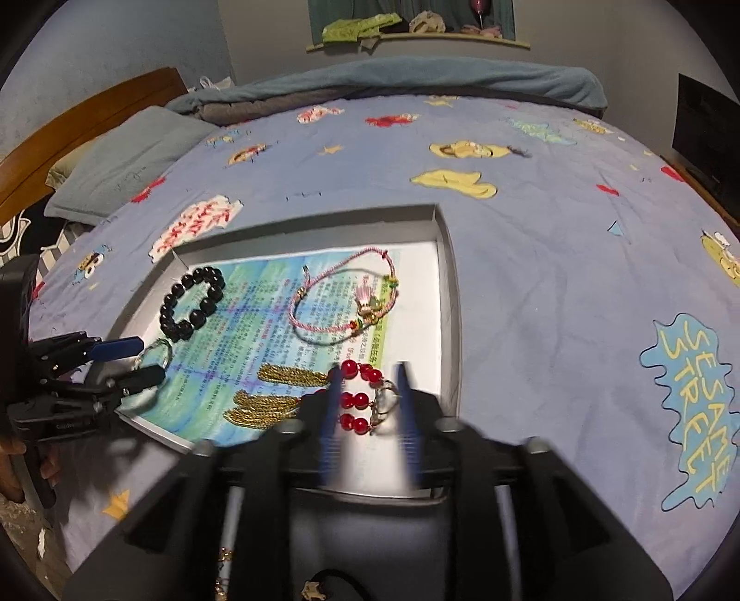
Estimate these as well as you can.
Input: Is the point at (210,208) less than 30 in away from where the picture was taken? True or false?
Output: True
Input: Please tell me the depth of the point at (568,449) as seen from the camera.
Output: 10.3 cm
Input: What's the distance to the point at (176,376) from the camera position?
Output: 18.1 cm
